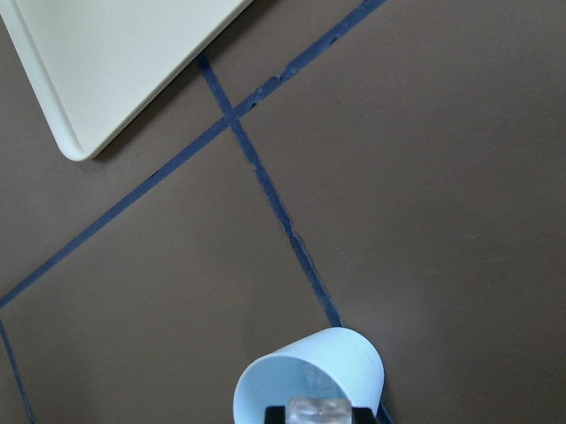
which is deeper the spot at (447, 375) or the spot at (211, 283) The spot at (211, 283)
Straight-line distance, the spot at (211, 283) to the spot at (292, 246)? 0.082 meters
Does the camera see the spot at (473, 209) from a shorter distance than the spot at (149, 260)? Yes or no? Yes
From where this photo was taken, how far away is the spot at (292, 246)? 0.305 meters
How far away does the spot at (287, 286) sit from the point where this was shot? 0.308 meters
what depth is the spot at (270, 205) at 0.312 meters
